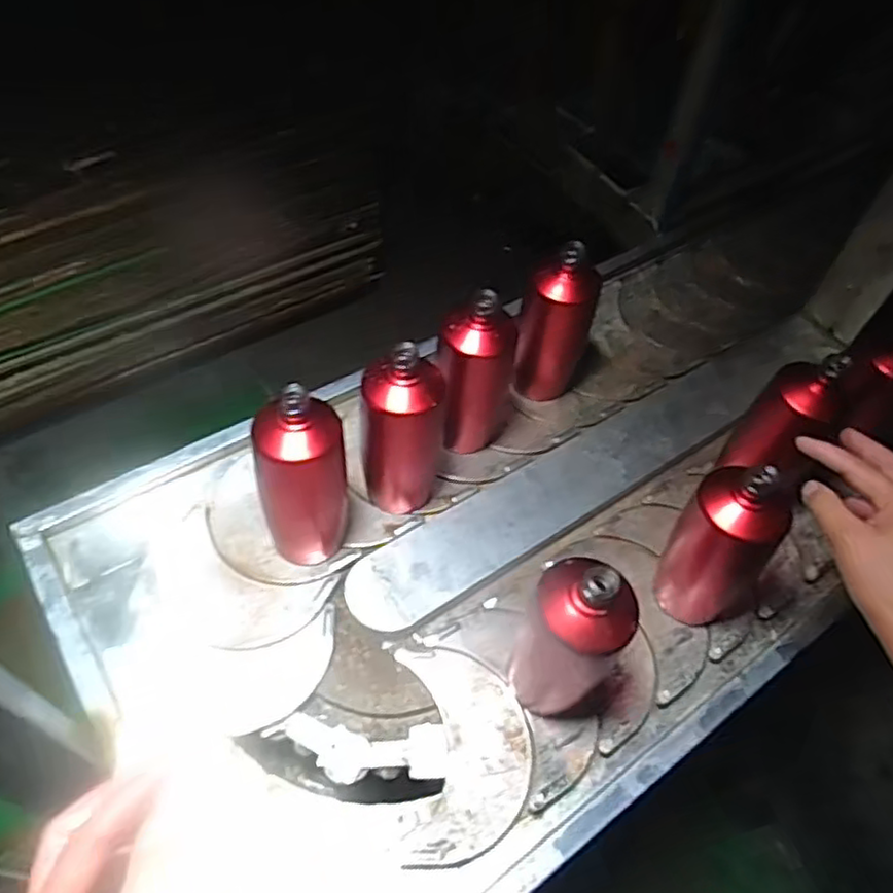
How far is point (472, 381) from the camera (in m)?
0.705
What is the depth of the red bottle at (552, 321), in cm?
79.7
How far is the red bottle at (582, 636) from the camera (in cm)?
57.6
